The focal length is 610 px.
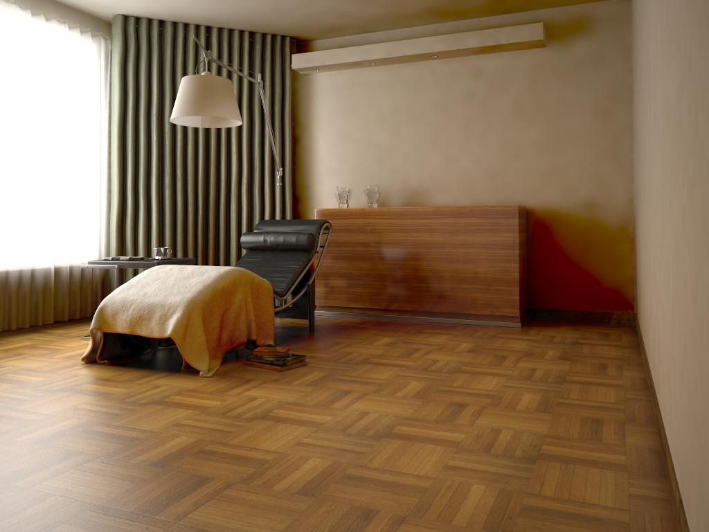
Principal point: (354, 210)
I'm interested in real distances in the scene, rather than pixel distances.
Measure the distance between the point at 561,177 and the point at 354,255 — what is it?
5.76ft

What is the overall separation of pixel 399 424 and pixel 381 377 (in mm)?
722

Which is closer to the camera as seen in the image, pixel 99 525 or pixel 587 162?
pixel 99 525

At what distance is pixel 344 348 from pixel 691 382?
2.67 metres

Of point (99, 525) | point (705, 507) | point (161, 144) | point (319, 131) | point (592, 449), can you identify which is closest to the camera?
point (705, 507)

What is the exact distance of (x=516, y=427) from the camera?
88.8 inches

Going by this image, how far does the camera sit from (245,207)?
5368 mm

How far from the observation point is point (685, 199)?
129cm

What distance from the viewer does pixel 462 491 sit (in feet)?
5.62

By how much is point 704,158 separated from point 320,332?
3530 mm

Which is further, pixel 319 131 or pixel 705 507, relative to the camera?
pixel 319 131

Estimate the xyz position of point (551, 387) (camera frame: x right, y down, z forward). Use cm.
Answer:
(91, 81, 282)

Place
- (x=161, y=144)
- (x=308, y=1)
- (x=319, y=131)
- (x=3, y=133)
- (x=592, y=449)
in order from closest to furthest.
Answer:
(x=592, y=449) < (x=3, y=133) < (x=308, y=1) < (x=161, y=144) < (x=319, y=131)

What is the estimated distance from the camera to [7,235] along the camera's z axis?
421 centimetres

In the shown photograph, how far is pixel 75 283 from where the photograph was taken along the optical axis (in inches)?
185

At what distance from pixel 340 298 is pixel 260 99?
1.90 metres

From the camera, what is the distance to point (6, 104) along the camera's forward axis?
4.18 meters

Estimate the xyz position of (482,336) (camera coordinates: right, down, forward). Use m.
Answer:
(0.86, 0.85, 4.14)

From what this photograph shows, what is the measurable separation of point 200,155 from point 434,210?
81.0 inches

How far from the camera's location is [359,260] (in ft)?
16.3

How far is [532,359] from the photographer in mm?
3420

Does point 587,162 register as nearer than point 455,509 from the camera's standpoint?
No

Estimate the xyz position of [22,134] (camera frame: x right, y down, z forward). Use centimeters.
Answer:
(-234, -54, 431)
